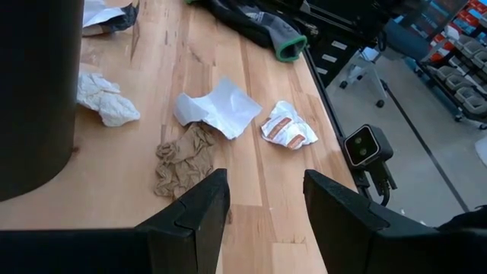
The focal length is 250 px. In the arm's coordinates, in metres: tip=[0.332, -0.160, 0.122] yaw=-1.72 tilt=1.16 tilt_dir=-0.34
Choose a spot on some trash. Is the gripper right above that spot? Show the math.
Trash: pixel (286, 130)
Spot straight below the gripper: (197, 264)
Gap right in the picture: about 0.085 m
Gap up in the picture: about 0.159 m
Picture right, in the arm's axes = (cos(yaw), sin(yaw)) = (cos(-1.72), sin(-1.72)) = (-0.149, -0.989)
Picture up, in the arm's axes = (-sin(yaw), cos(yaw)) = (0.989, -0.149)
Move = gap right * picture right + gap up * picture up = 0.085 * (-0.149, -0.989) + 0.159 * (0.989, -0.149) = (0.145, -0.108) m
Target = tip + move = (0.332, -0.160) + (0.145, -0.108) = (0.477, -0.268) m
Length of the move = sqrt(0.145^2 + (-0.108)^2) = 0.181 m
Lined up (within 0.02 m)? 0.181 >= 0.02, so no
